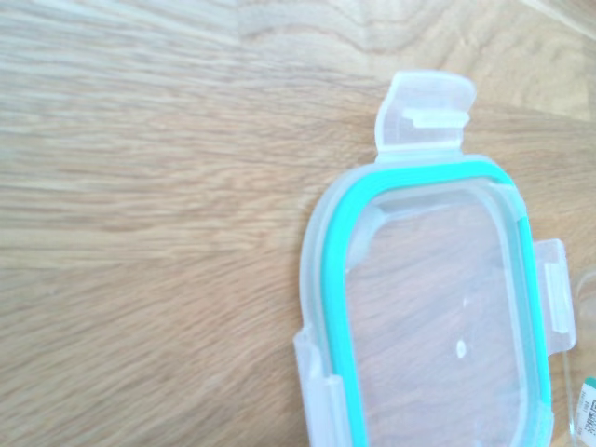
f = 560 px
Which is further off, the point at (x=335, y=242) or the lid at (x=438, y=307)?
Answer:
Between the point at (x=335, y=242) and the lid at (x=438, y=307), the more distant from the lens is the lid at (x=438, y=307).
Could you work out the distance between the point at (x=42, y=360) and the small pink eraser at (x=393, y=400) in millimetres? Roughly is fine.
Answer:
I don't see a small pink eraser.
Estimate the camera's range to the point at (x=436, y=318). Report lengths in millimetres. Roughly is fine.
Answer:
The point at (x=436, y=318) is at a depth of 193 millimeters.
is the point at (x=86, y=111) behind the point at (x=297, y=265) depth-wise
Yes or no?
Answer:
No.
